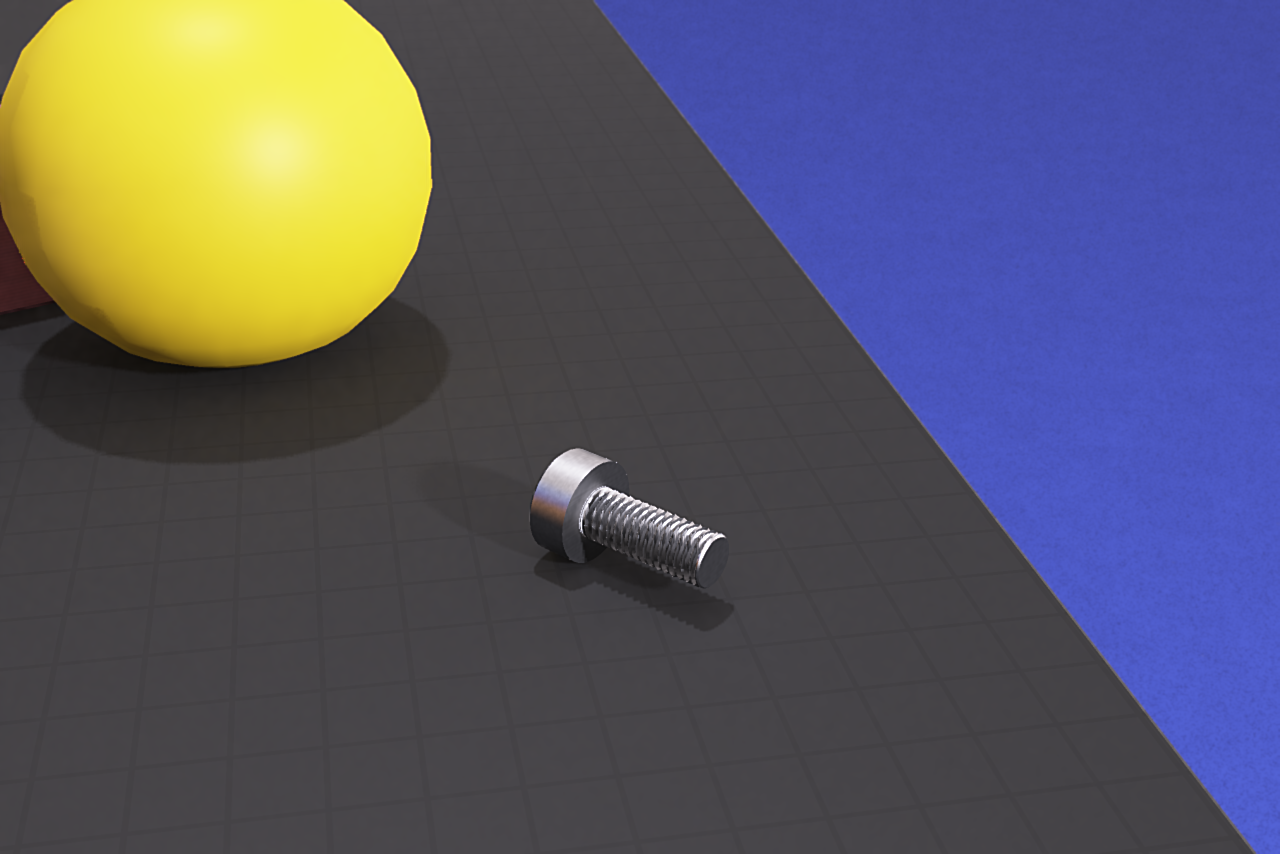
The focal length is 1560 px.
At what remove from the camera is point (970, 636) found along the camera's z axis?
209 mm

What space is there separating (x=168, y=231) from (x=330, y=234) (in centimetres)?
2.5

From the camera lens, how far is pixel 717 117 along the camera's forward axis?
11.517 ft

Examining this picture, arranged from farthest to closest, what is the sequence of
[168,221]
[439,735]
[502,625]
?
[168,221], [502,625], [439,735]

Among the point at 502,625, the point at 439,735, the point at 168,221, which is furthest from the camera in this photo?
the point at 168,221

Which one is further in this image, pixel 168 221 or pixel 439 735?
pixel 168 221

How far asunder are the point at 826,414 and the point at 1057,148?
328.6cm

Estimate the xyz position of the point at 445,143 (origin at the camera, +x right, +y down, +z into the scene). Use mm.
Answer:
(-49, -71, 390)

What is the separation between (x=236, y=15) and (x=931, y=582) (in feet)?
0.45

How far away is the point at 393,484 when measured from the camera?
24.0 centimetres

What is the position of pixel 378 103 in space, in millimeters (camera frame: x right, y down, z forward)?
(-42, -52, 251)

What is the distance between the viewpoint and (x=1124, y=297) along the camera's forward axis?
2650 millimetres

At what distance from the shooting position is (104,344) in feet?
0.92

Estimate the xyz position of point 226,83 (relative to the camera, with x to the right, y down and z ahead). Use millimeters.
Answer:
(-62, -52, 235)

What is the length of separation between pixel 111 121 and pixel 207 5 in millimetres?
24

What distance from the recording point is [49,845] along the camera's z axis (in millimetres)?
170

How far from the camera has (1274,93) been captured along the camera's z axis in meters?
3.81

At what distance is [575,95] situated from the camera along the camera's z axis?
1.411 ft

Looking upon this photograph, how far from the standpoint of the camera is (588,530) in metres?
0.22

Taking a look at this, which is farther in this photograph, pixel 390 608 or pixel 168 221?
pixel 168 221

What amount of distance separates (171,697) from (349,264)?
0.08 meters

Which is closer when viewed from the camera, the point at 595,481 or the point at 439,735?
the point at 439,735
